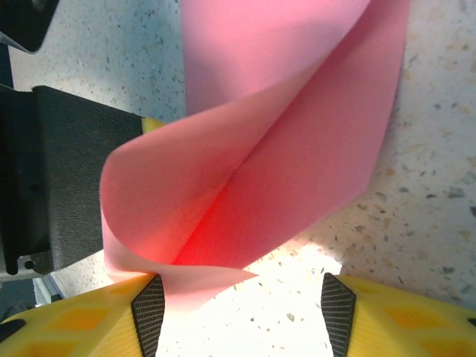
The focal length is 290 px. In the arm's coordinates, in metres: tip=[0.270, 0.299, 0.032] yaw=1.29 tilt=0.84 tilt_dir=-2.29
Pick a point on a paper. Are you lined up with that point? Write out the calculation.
Paper: at (291, 81)
Going straight down, the gripper lands at: (288, 266)
Gap right in the image ~ 0.005 m
Gap up in the image ~ 0.066 m
Image right, in the arm's axes = (cos(yaw), sin(yaw)) = (cos(1.29), sin(1.29)) = (0.277, 0.961)
Image up, in the arm's axes = (-sin(yaw), cos(yaw)) = (-0.961, 0.277)
Move = gap right * image right + gap up * image up = 0.005 * (0.277, 0.961) + 0.066 * (-0.961, 0.277) = (-0.062, 0.023) m
New position = tip + move = (0.270, 0.299) + (-0.062, 0.023) = (0.208, 0.322) m
Distance to move = sqrt((-0.062)**2 + 0.023**2) = 0.066 m
Lined up (within 0.02 m)? 0.066 >= 0.02, so no
